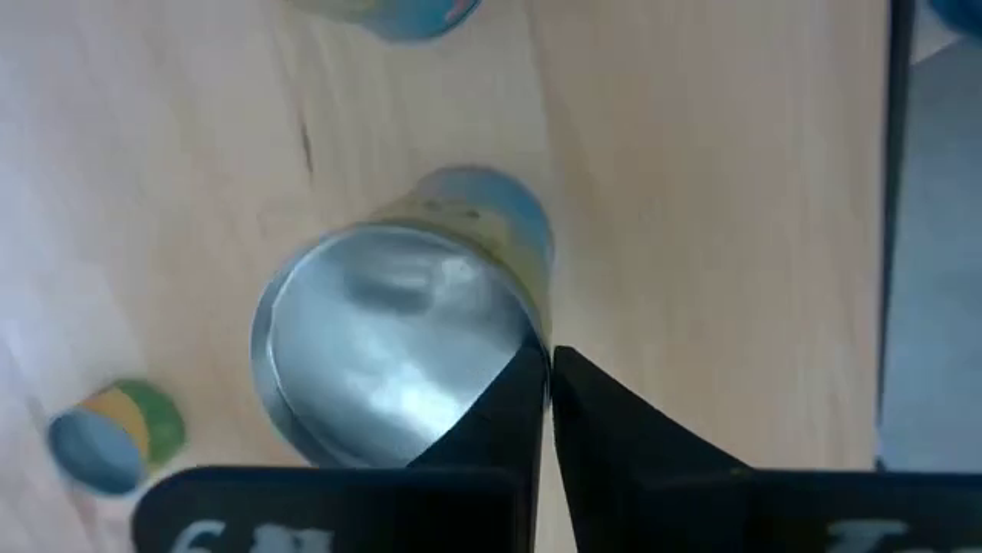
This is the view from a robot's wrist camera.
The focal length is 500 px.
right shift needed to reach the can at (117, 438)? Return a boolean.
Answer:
False
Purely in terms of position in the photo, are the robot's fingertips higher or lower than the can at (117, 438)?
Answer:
Higher
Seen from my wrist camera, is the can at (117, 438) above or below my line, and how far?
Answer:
5.1 inches down
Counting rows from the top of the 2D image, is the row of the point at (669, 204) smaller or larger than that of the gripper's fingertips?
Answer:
Smaller
